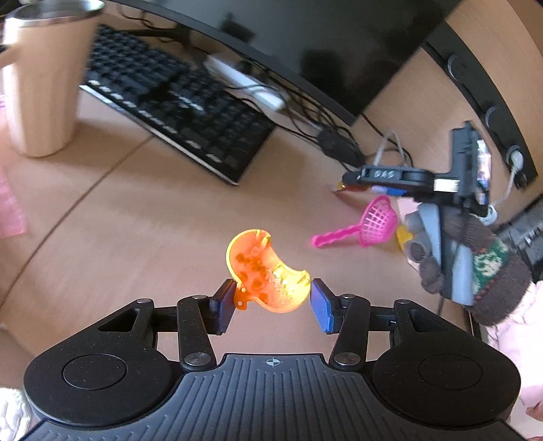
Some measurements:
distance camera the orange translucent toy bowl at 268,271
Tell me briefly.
15.0 cm, roughly.
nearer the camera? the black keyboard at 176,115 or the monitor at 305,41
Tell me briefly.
The black keyboard is closer to the camera.
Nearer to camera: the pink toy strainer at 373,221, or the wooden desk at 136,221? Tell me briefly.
The wooden desk is closer to the camera.
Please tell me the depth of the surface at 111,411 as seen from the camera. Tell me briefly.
It's roughly 3.6 cm from the lens.
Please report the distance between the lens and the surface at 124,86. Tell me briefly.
It's about 22.7 cm away.
